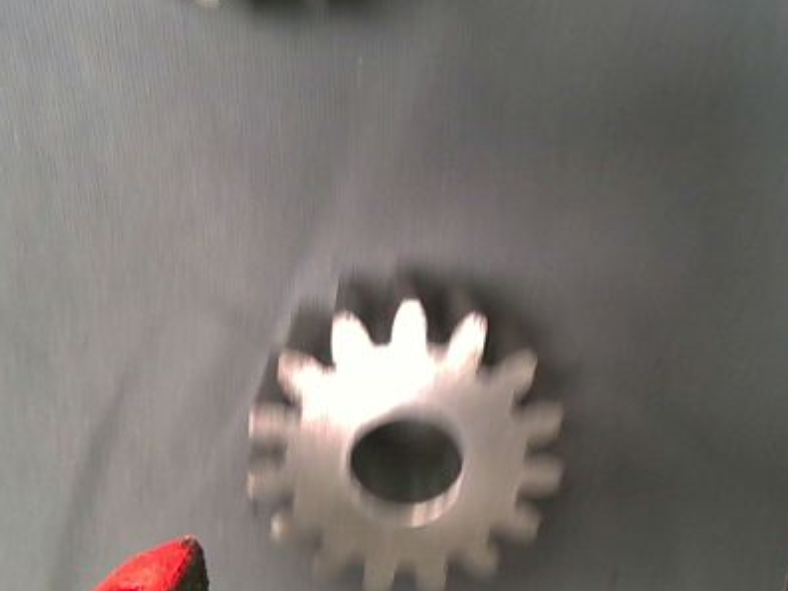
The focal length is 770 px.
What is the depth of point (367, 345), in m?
0.098
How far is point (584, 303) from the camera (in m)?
0.122
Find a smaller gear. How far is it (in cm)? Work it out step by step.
Pixel: (406, 383)
Edges: (405, 301), (405, 570)
Span in the image = 570 - 301 = 269 px
Real span ≈ 3.8 cm
Distance from the camera = focal length * real span / span in the image = 770 * 3.8 / 269 = 10.9 cm
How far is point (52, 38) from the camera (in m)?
0.102
